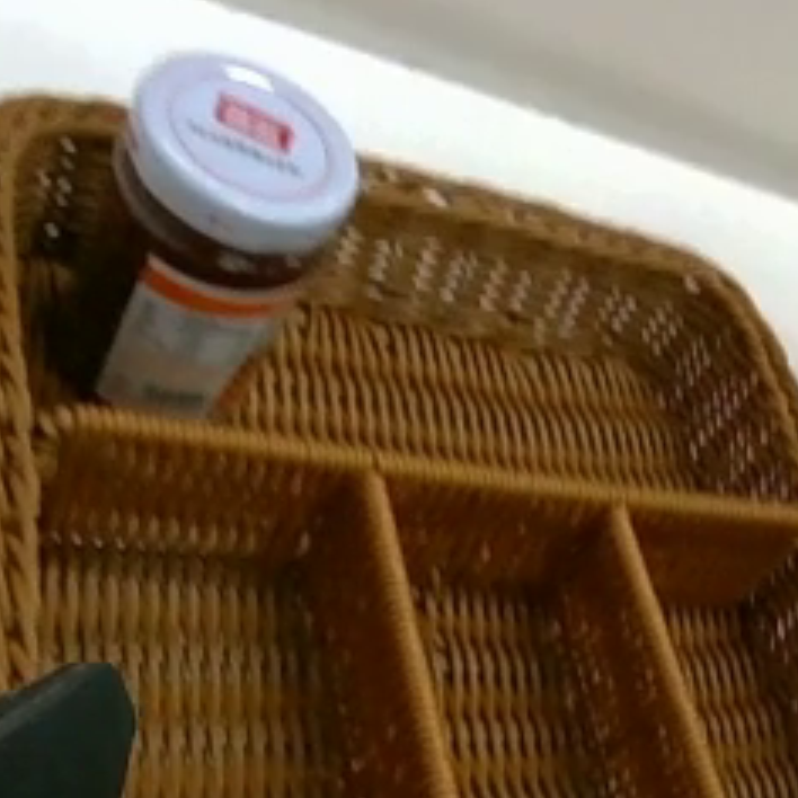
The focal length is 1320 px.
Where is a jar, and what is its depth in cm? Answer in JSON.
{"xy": [238, 174], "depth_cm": 33.8}
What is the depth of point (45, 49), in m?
0.484
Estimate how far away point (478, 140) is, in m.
0.598
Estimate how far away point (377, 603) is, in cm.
34.9
